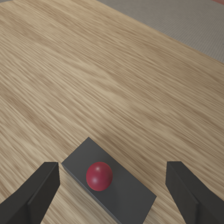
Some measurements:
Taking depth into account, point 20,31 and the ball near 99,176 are 40.8 centimeters apart.
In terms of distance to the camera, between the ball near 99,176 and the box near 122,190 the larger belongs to the box.
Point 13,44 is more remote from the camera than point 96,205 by 14.5 centimeters.
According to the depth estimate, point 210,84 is 35.8 centimeters from the camera.
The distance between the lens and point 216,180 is 22.6 centimeters.
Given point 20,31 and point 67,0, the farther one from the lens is point 67,0.
